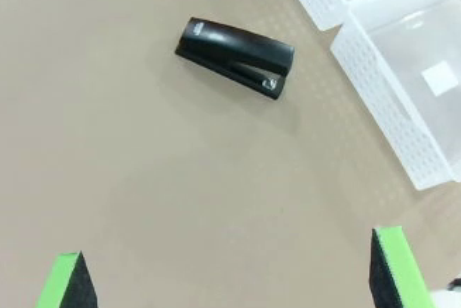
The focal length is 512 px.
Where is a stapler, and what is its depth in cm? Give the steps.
Location: (236, 58)
Endpoints: (185, 29), (287, 75)
Size in pixels = √((287 - 185)² + (75 - 29)²) = 112 px
Actual size ≈ 11.0 cm
Depth = focal length × actual size / size in pixels = 512 × 11.0 / 112 = 50.3 cm
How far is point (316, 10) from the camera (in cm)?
56.9
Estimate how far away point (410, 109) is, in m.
0.475
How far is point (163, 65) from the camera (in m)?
0.527
